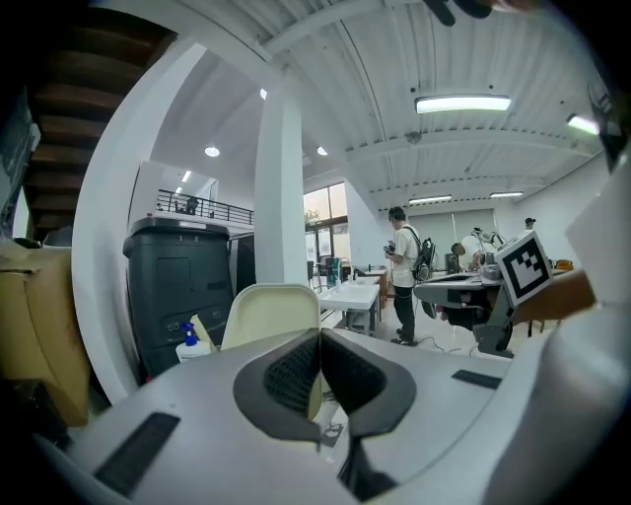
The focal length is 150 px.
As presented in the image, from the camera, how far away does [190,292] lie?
1.896ft

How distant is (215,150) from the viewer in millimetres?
3638

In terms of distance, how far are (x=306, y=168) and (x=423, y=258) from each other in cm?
577.6

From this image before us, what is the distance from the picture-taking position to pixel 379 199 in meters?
4.11

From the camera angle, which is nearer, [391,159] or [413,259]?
[413,259]

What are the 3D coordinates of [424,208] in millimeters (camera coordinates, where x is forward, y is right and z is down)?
(4304, 3638, -1524)

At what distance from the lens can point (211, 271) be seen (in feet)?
2.28

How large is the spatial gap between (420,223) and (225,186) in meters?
7.47

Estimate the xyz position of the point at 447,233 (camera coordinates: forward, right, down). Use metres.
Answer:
(4.134, 4.455, -0.695)

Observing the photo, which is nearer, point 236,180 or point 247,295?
point 247,295

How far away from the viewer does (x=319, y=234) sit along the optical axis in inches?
238.23

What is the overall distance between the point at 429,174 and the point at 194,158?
22.177 ft

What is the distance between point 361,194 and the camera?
3357 millimetres

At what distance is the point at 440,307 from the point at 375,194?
4.20 metres

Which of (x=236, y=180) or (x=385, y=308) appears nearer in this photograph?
(x=385, y=308)

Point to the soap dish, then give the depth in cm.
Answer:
(270, 312), 12.6 cm

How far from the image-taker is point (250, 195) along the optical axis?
6056mm

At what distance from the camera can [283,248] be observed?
739mm
